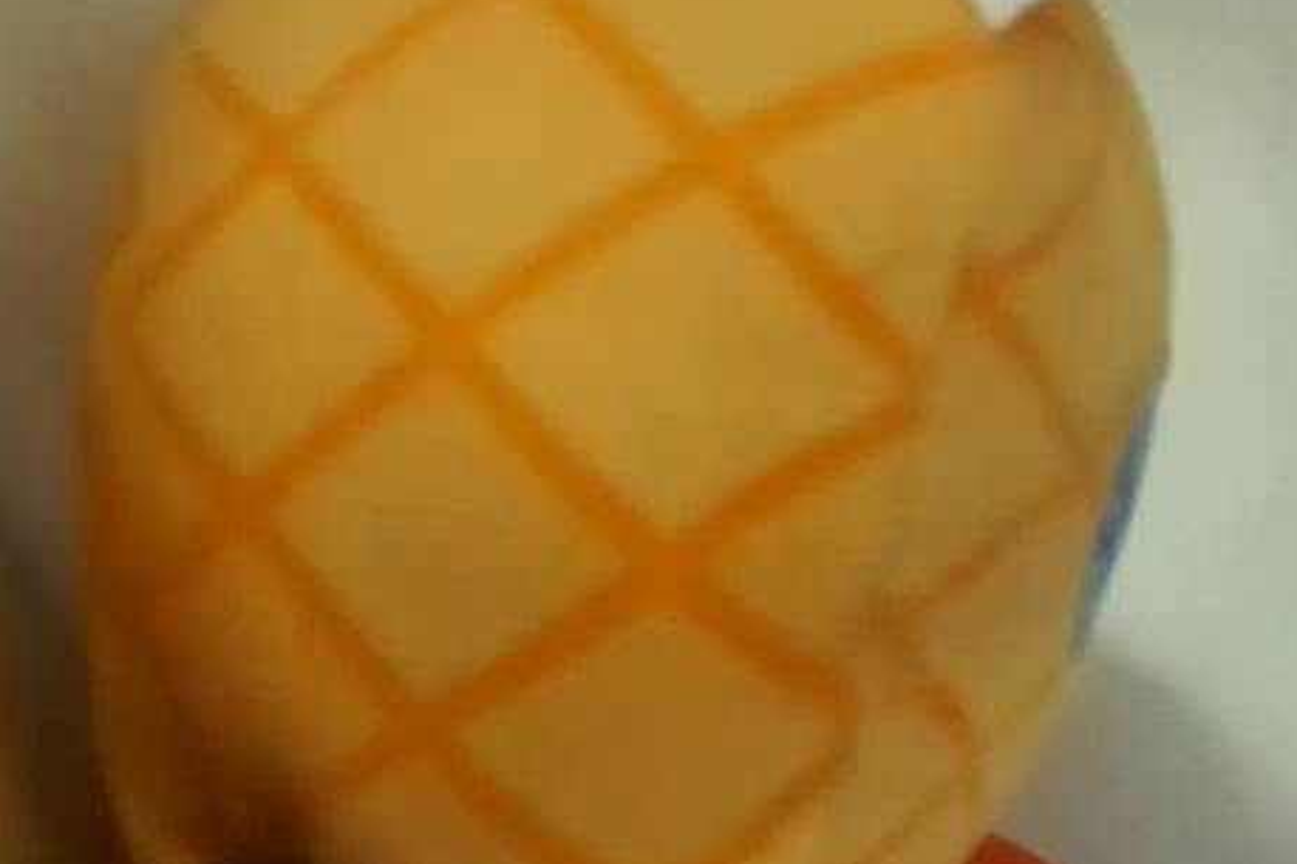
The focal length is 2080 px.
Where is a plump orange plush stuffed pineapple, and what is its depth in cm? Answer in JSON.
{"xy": [632, 287], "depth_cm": 13.6}
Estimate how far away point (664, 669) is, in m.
0.138
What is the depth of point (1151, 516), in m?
0.215
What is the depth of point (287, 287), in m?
0.144
